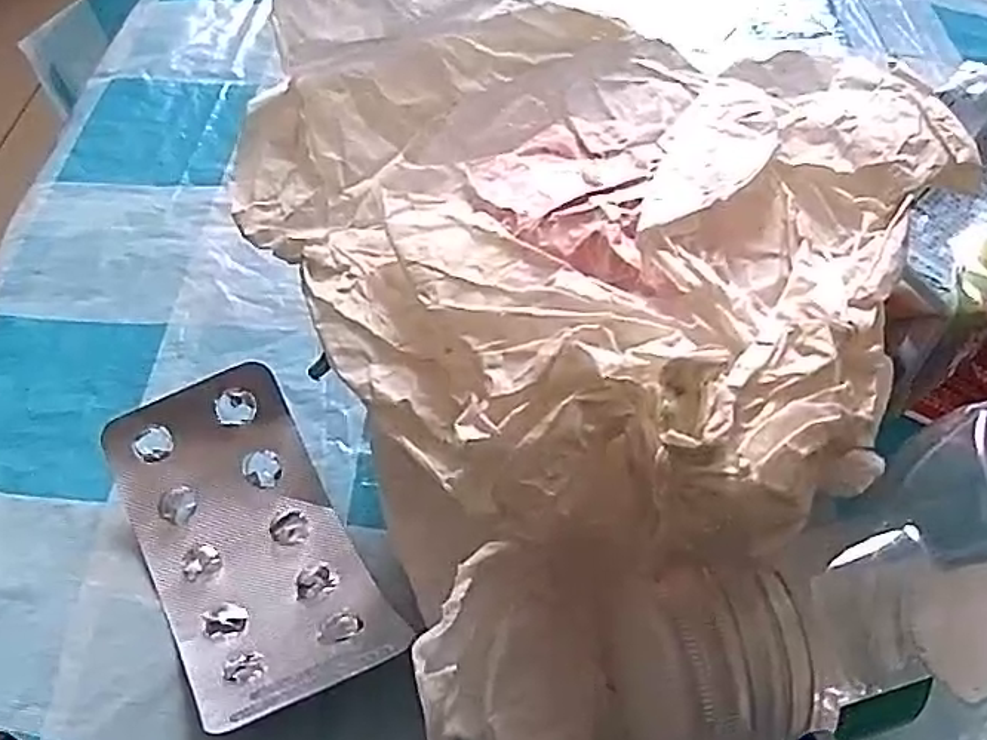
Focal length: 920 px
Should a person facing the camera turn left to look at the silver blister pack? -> no
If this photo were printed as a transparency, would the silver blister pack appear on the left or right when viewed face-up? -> left
